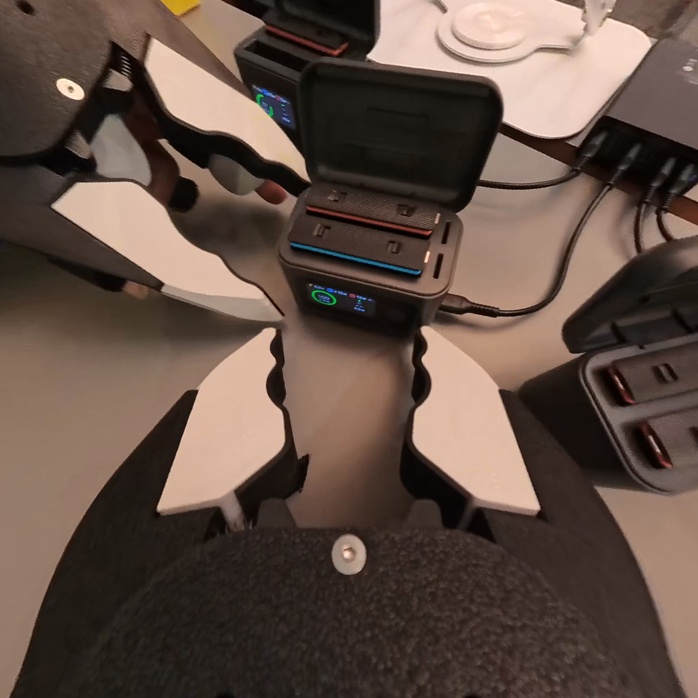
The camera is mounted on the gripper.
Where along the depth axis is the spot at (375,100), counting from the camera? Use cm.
10.8 cm.
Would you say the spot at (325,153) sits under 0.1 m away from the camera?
No.
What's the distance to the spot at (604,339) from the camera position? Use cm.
10.4 cm.
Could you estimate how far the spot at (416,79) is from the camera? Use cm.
9.9 cm.
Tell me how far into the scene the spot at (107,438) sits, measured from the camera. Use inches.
5.9 in.
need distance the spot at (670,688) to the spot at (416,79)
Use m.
0.151 m.
